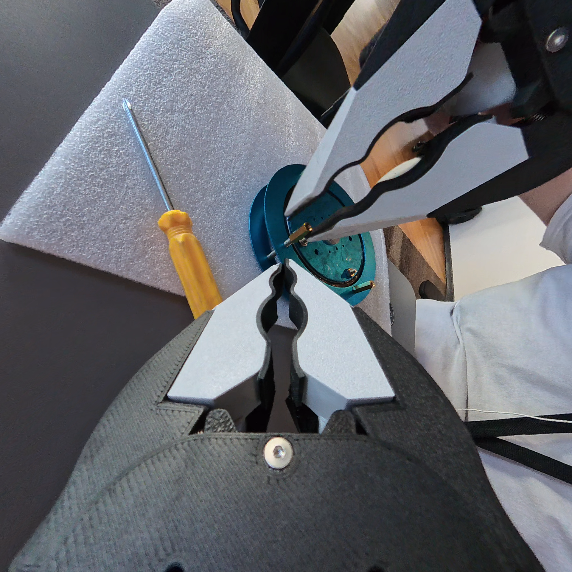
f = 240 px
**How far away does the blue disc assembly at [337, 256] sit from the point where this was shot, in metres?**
0.190 metres

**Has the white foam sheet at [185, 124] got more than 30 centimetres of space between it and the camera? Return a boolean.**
False

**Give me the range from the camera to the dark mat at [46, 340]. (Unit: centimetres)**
9.8 centimetres

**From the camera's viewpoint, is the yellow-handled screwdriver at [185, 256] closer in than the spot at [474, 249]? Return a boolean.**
True

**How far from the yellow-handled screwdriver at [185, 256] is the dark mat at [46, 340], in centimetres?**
6.5 centimetres

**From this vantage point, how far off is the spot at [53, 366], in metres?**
0.097 metres

